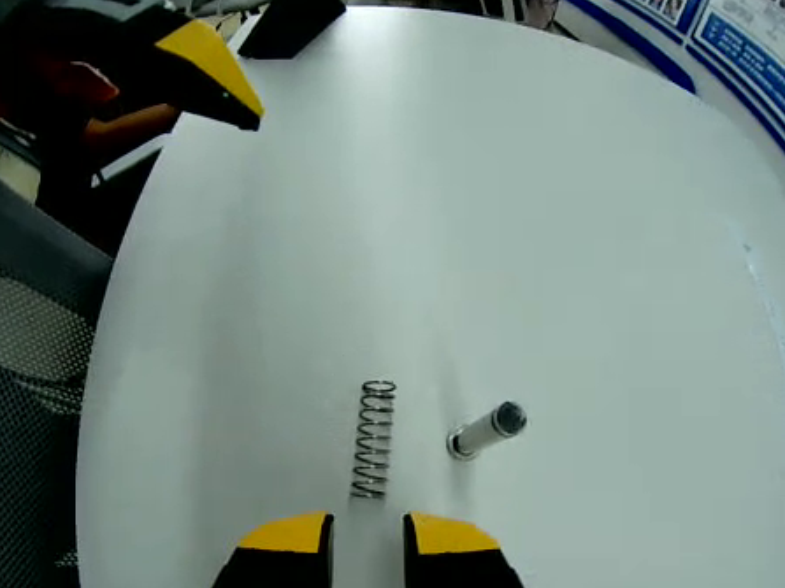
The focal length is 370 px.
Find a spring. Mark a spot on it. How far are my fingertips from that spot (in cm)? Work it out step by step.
Where the fingertips would meet: at (381, 507), depth: about 12.5 cm
Spring: at (376, 399), depth: about 17.1 cm
Forward = object depth - fingertip depth = 17.1 - 12.5 = 4.6 cm
Right of the fingertips: about -0.1 cm
Down from the fingertips: about -3.4 cm
Distance = sqrt(forward^2 + right^2 + down^2) = sqrt(4.6^2 + (-0.1)^2 + (-3.4)^2) = 5.7 cm
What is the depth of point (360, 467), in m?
0.16
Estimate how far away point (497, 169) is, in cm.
24.1
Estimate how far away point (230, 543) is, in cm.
14.1
